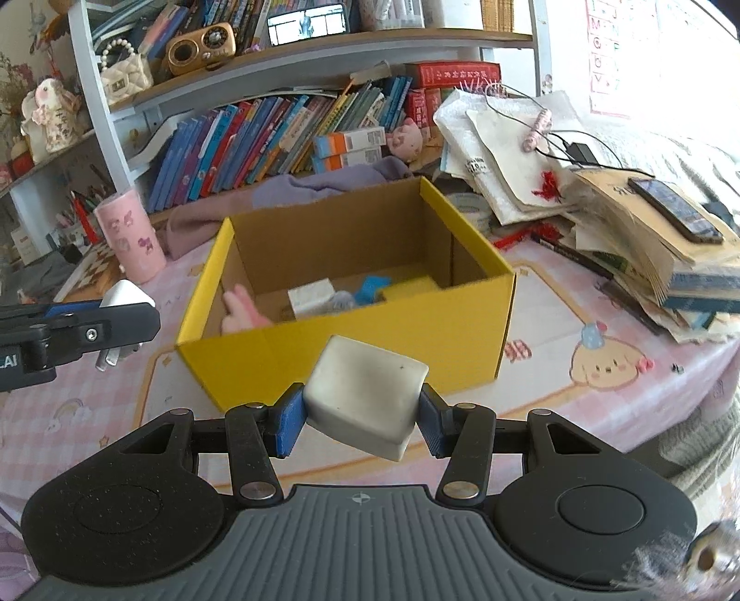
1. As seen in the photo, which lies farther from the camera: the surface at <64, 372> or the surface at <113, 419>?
surface at <64, 372>
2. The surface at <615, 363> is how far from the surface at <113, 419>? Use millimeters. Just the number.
536
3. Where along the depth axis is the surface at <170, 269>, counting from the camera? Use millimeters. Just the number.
543
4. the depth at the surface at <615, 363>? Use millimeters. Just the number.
271
